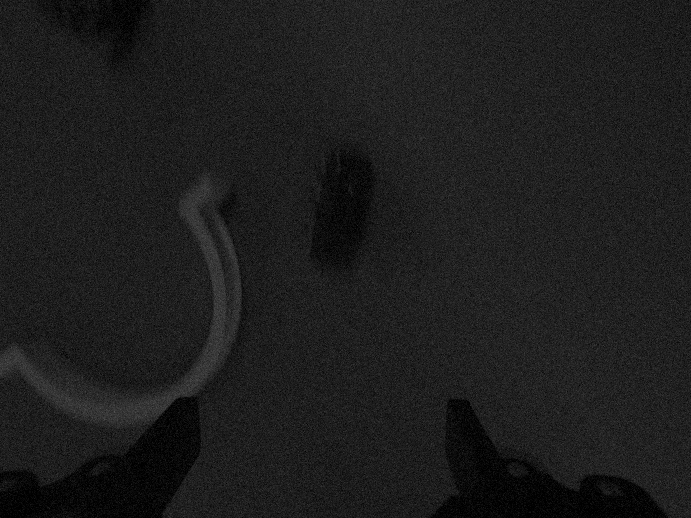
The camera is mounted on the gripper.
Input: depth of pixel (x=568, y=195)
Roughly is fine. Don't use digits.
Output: Two hundred twenty-nine millimetres
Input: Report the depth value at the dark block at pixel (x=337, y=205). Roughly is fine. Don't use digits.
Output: Two hundred twenty-two millimetres
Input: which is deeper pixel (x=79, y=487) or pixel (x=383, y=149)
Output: Pixel (x=383, y=149)
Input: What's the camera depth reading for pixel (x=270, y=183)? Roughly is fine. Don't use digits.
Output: Two hundred fifty-three millimetres
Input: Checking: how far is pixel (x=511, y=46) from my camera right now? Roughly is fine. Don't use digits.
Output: Two hundred twenty-four millimetres
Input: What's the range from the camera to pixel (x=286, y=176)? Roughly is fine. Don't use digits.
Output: Two hundred fifty-one millimetres
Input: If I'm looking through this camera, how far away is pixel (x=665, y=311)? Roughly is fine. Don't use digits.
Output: Two hundred twenty-nine millimetres
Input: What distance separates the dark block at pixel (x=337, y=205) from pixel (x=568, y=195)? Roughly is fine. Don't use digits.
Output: One hundred twenty-seven millimetres
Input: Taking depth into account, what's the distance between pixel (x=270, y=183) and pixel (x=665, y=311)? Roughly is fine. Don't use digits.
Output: Two hundred thirty-six millimetres
